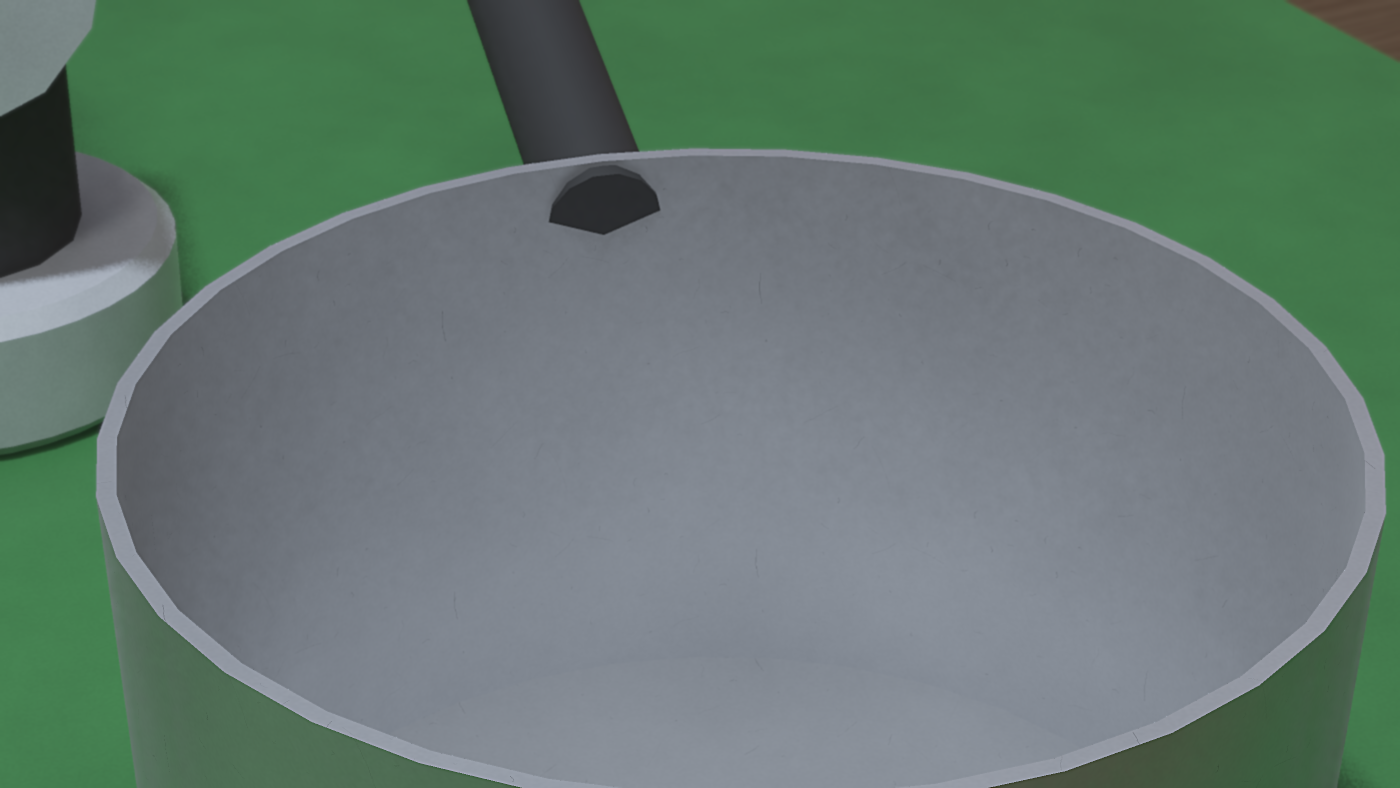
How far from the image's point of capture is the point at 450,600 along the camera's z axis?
0.576m

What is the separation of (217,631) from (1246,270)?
0.338 m

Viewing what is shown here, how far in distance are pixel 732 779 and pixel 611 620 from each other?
46 millimetres

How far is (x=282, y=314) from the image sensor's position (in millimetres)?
519

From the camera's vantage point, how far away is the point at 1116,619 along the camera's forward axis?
0.558 meters

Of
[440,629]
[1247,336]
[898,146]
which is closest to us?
[1247,336]

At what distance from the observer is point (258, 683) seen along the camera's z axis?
1.321 ft

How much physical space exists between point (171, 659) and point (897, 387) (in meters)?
0.190

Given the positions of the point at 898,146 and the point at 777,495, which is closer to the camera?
the point at 777,495

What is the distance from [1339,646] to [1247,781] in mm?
27

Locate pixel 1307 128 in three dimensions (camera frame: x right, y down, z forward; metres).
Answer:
(0.172, -0.075, 0.839)

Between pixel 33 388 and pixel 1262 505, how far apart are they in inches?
11.59

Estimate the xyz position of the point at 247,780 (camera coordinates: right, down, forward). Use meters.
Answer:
(-0.063, 0.054, 0.412)

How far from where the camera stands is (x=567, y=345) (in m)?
0.563

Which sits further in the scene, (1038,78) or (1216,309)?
(1038,78)

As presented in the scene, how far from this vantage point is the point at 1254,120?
84.3 cm

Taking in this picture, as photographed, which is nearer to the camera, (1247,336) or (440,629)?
(1247,336)

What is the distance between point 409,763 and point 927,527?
20.8cm

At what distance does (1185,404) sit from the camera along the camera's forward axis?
52.6 centimetres

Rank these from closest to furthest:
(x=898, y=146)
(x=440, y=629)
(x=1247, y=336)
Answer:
(x=1247, y=336) < (x=440, y=629) < (x=898, y=146)

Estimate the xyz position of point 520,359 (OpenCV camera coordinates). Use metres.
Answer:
(-0.034, -0.007, 0.561)

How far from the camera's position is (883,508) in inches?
22.84

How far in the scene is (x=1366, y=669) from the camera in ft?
1.994
